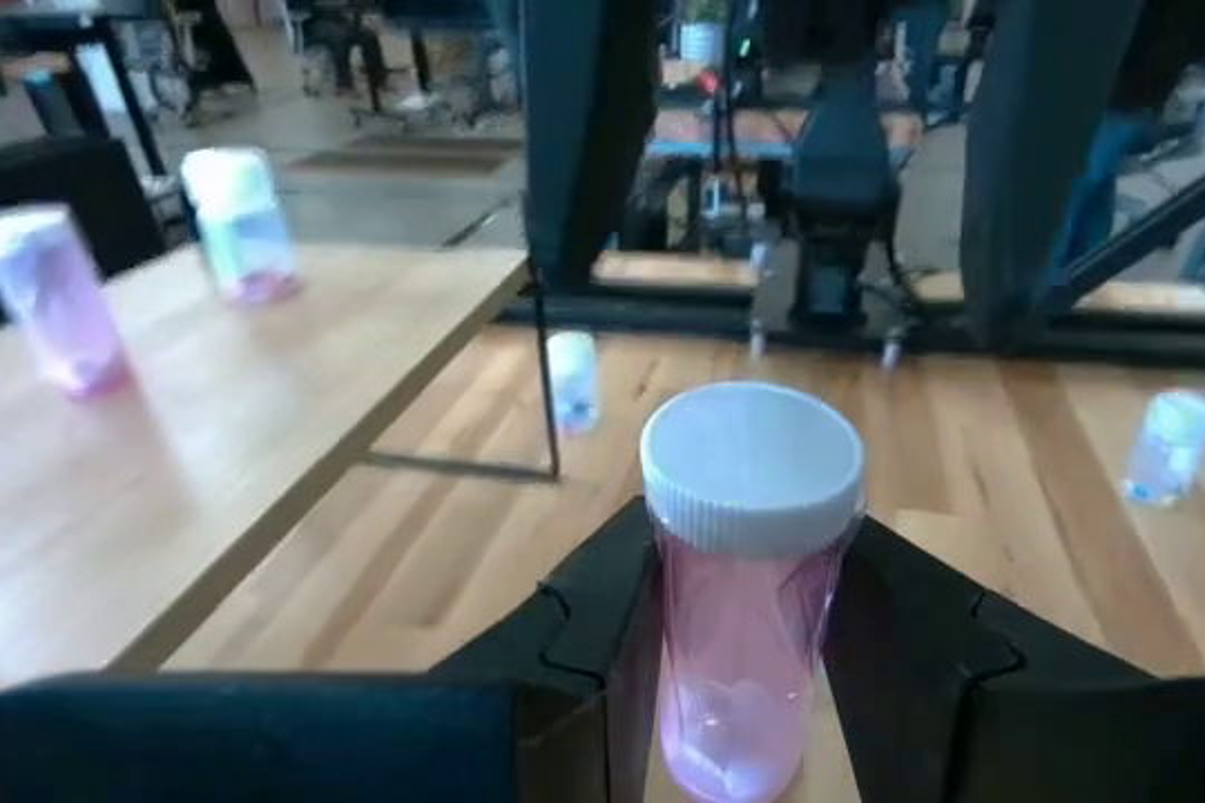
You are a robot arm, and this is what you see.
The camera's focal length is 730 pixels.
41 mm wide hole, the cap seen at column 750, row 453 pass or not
yes

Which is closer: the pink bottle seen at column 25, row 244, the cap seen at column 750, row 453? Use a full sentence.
Out of the pink bottle seen at column 25, row 244 and the cap seen at column 750, row 453, closest to the camera is the cap.

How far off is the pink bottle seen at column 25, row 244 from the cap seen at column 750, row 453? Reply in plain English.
Straight-line distance, the cap seen at column 750, row 453 to the pink bottle seen at column 25, row 244: 280 mm.

